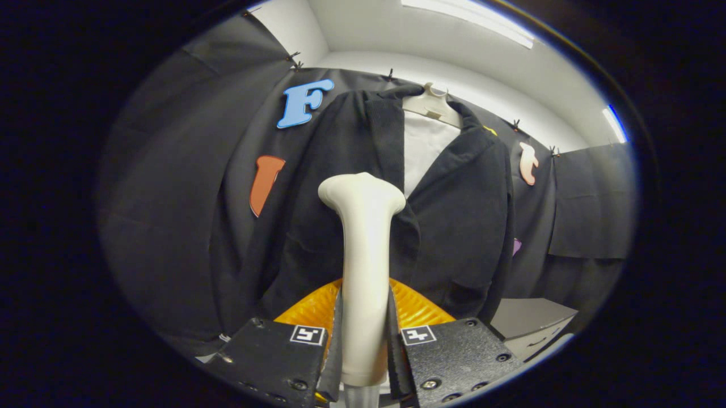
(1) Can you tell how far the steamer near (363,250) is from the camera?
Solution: Roughly 5.0 inches
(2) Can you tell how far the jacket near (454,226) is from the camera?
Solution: Roughly 10.0 inches
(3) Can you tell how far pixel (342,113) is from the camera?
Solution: Roughly 11.5 inches
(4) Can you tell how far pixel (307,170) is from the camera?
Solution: Roughly 10.9 inches
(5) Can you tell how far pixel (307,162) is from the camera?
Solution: Roughly 11.2 inches
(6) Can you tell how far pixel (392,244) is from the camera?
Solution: Roughly 9.8 inches
